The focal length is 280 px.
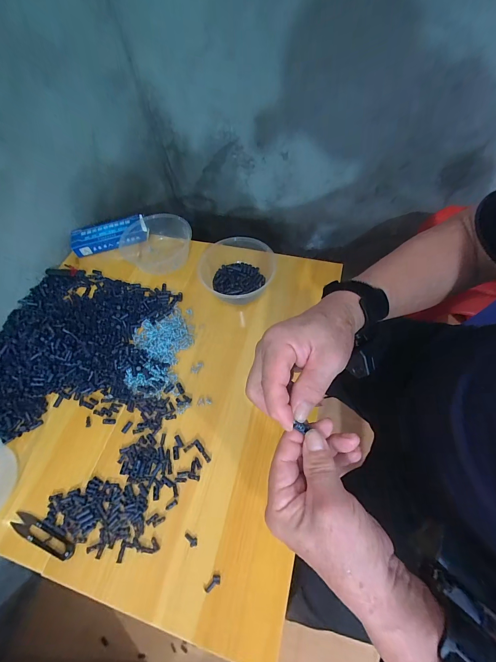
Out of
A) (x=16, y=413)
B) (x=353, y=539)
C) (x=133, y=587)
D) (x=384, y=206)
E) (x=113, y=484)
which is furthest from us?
(x=384, y=206)

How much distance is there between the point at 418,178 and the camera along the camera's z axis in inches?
30.08

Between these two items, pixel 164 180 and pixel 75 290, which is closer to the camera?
pixel 75 290

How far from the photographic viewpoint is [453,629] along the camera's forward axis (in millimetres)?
185

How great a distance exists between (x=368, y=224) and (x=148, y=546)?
963 mm

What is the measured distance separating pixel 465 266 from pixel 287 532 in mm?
323

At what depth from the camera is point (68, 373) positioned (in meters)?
0.470

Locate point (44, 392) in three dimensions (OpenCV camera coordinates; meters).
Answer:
(-0.332, 0.101, 0.466)

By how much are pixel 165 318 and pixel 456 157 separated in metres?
0.821

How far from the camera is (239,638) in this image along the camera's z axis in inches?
12.39

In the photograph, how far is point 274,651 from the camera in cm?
30.8

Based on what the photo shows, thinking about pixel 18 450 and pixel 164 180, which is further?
pixel 164 180

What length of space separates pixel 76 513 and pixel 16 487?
10.3cm

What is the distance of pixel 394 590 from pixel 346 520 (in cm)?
5.5

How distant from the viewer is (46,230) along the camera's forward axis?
2.051ft

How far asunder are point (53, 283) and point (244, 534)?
1.847 ft

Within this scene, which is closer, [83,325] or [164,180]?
[83,325]

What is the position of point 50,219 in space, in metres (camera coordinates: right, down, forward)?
(-0.436, -0.245, 0.627)

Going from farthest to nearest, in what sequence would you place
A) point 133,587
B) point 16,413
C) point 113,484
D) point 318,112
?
point 318,112
point 16,413
point 113,484
point 133,587

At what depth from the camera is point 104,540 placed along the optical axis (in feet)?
1.199

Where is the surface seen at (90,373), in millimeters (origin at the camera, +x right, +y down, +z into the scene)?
(-259, 70, 469)

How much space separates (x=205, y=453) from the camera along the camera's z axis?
16.18 inches

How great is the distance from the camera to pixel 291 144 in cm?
73.1
